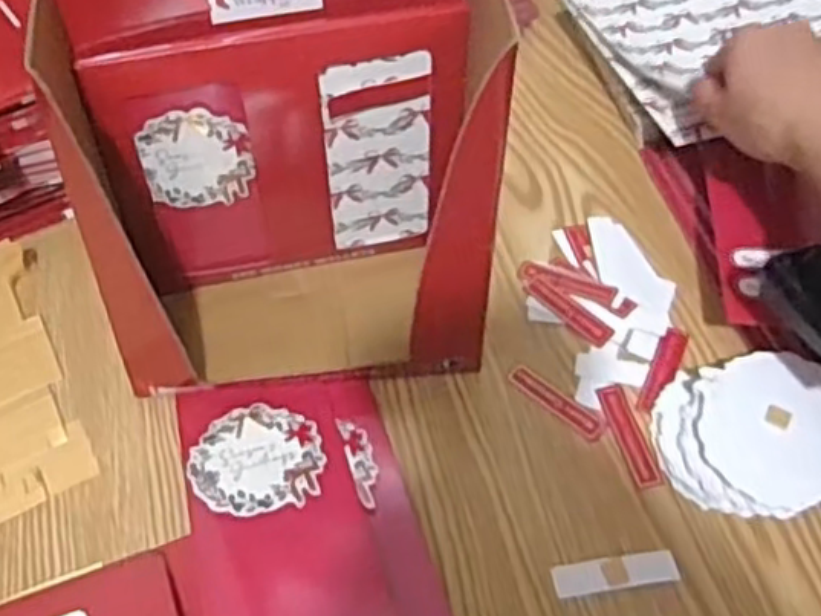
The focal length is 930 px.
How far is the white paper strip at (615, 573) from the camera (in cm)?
44.8
